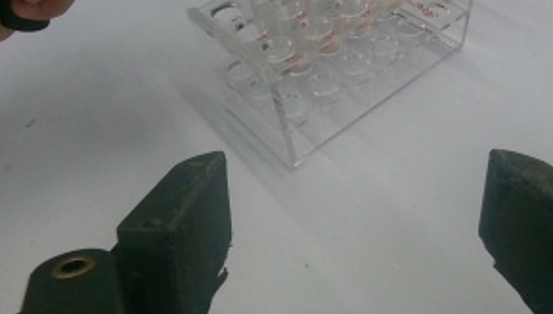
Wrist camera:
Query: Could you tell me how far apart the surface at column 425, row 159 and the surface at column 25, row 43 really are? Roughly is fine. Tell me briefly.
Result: About 0.35 meters, straight-line.
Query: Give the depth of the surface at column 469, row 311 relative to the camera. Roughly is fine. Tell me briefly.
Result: Maybe 0.18 meters.
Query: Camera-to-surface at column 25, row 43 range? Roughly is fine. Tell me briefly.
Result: Close to 0.39 meters.
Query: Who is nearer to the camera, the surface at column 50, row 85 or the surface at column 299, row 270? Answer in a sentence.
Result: The closer one is the surface at column 299, row 270.
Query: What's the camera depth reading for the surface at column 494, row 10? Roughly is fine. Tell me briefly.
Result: 0.31 meters from the camera.
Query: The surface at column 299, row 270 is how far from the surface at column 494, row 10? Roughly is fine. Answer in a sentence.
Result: They're about 0.25 meters apart.
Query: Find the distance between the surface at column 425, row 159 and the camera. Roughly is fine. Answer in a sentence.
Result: The surface at column 425, row 159 sits about 0.23 meters away.
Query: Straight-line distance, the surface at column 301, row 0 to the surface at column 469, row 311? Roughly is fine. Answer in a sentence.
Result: It comes to 0.18 meters.
